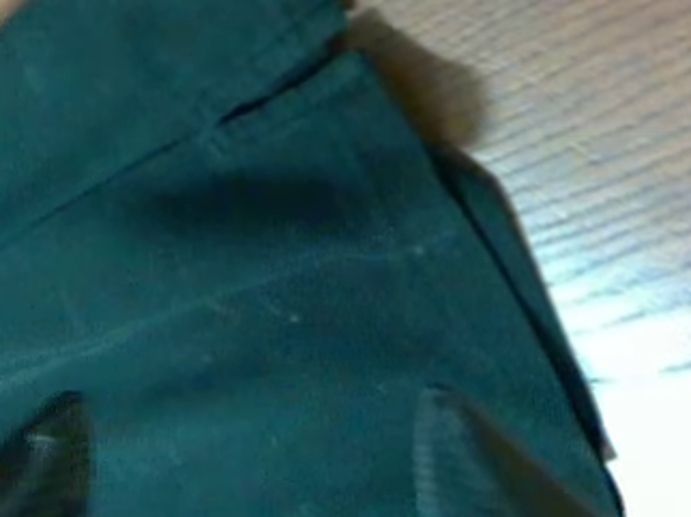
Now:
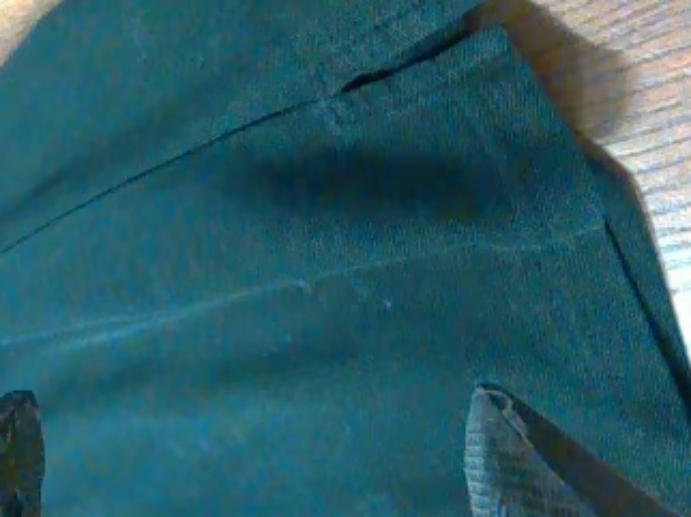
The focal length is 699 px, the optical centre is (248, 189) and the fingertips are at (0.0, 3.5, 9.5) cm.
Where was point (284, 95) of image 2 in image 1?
[170, 129]
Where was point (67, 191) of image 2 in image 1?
out of view
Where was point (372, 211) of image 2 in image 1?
[253, 231]
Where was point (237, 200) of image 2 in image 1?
[135, 231]
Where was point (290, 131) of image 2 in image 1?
[179, 163]
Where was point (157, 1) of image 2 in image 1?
[51, 50]
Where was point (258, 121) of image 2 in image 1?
[150, 155]
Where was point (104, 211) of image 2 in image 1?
[20, 251]
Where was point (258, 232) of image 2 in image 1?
[157, 260]
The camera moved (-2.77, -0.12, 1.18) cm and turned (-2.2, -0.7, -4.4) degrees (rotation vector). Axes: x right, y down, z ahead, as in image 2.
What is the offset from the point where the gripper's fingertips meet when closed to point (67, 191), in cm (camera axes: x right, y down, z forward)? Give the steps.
In image 1: out of view, so can't triangulate
Depth ≈ 23.2 cm
Right of the camera = (x − centre x) × depth / focal length = (67 − 248) × 23.2 / 699 = -6.0 cm
Down from the camera = (y − centre y) × depth / focal length = (191 − 189) × 23.2 / 699 = 0.1 cm
Offset = (right, down, depth) − fingertips = (-6.0, 0.1, 23.2) − (0.0, 3.5, 9.5) = (-6.0, -3.4, 13.7) cm
If I closed now, would that point be between the fingertips? no
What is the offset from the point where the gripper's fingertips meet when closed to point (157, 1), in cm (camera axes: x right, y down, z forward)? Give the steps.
In image 1: (51, 50)
Lens distortion: small
Without the rotation = (51, 50) rotated by (2.2, 0.7, 4.4) degrees = (71, 8)
Disparity in x = 71 − 157 = -86 px
Pixels from centre = 71 − 248 = -177 px
Depth = (focal length × move right − pixels from centre × move ahead) / disparity = (699 × (-2.77) − (-177) × 1.18) / (-86) = (-1936.23 − (-208.86)) / (-86) = -1727.37 / (-86) = 20.1 cm
Right of the camera = (x − centre x) × depth / focal length = (157 − 248) × 20.1 / 699 = -2.6 cm
Down from the camera = (y − centre y) × depth / focal length = (1 − 189) × 20.1 / 699 = -5.4 cm
Offset = (right, down, depth) − fingertips = (-2.6, -5.4, 20.1) − (0.0, 3.5, 9.5) = (-2.6, -8.9, 10.6) cm
If I closed now, would that point be between the fingertips? no
